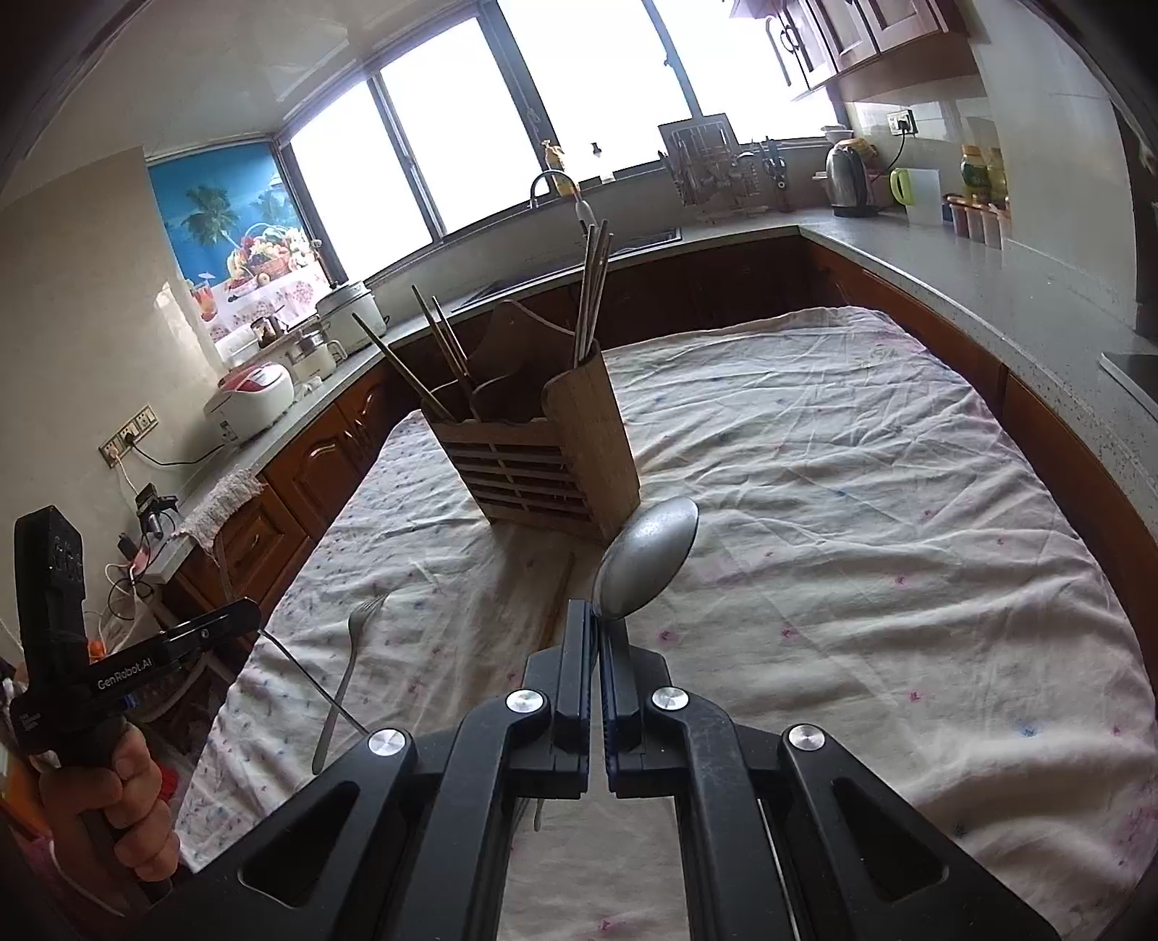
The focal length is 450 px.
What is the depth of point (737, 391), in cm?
46.3
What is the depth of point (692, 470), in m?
0.387
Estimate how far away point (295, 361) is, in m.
1.365
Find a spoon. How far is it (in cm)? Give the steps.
Pixel: (647, 557)
Endpoints: (600, 616), (690, 498)
Size in pixels = sqrt((690 - 600)^2 + (616 - 498)^2) = 148 px
Real size ≈ 3.8 cm
Distance from the camera = focal length * real size / size in pixels = 450 * 3.8 / 148 = 11.6 cm
